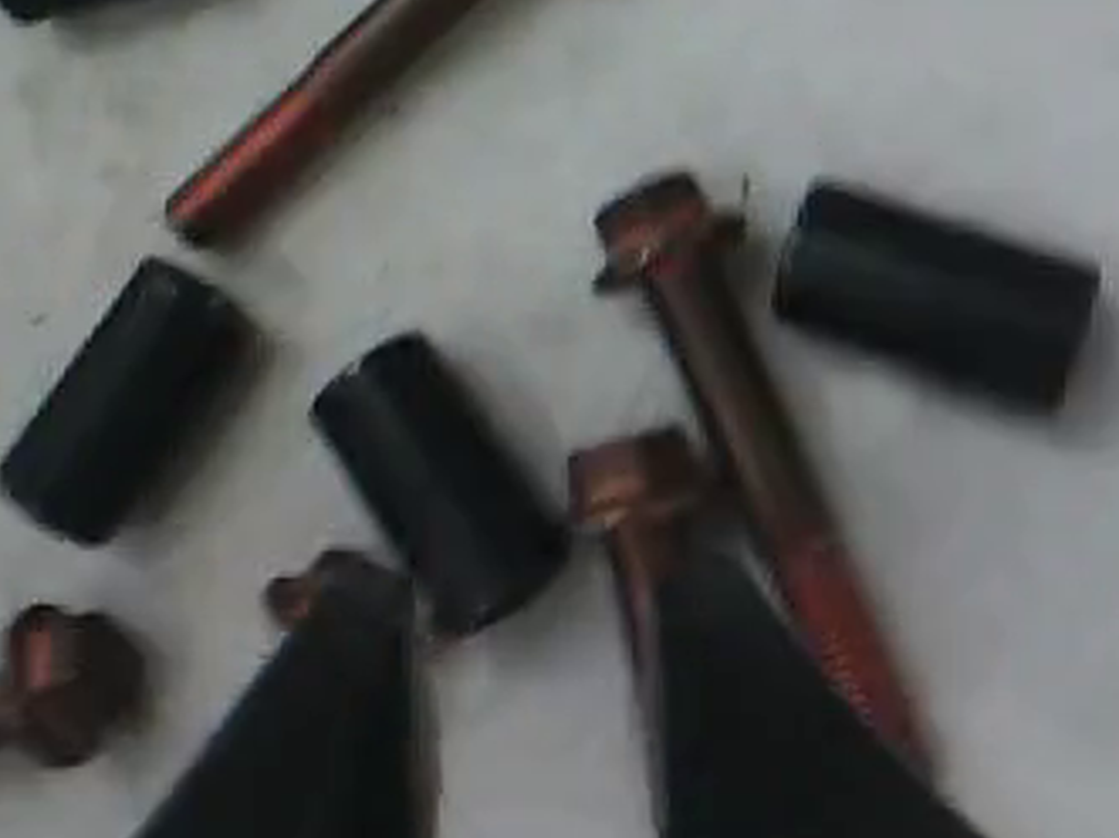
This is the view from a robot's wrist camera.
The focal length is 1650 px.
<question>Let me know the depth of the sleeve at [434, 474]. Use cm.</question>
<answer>20.2 cm</answer>
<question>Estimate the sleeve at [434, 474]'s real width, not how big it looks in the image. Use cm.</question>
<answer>1.8 cm</answer>
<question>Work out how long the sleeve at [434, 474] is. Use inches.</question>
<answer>1.4 in</answer>
